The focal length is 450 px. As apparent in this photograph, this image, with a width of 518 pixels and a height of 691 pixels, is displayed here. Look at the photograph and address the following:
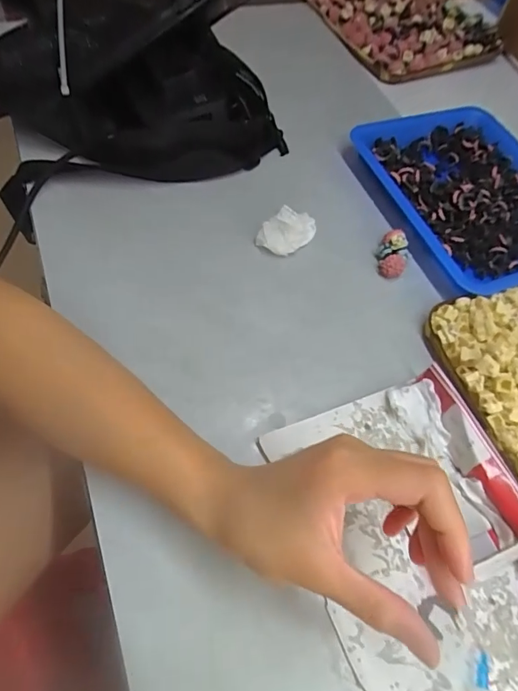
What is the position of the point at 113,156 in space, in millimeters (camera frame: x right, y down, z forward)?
(-127, -165, 393)

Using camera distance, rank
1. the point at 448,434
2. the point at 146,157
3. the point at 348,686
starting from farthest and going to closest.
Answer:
the point at 146,157 → the point at 448,434 → the point at 348,686

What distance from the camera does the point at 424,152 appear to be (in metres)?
0.46

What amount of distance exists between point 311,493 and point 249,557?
4.8cm

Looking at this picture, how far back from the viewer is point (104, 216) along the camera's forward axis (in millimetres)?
396

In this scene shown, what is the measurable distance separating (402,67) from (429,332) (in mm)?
365

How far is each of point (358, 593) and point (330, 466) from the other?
0.06 m

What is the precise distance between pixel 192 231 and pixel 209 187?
49 mm

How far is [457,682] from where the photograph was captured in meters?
0.24

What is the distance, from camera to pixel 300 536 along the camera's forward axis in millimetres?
198

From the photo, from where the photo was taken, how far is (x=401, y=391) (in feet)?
1.04

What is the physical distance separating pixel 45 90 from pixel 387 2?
0.45 meters

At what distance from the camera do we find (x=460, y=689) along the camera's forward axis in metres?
0.24

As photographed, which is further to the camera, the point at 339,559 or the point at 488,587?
the point at 488,587

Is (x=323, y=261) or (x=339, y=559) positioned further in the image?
(x=323, y=261)

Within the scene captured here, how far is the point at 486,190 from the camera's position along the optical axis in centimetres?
41.3

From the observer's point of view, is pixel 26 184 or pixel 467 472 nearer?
pixel 467 472

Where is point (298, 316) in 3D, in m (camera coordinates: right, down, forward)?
(0.030, -0.022, 0.345)

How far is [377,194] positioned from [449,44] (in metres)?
0.26

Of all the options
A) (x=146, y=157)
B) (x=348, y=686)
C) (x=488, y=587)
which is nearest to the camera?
(x=348, y=686)

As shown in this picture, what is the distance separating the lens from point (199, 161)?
0.40m

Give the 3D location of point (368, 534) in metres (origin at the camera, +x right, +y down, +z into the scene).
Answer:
(0.068, 0.117, 0.275)

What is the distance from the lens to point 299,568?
0.655 ft
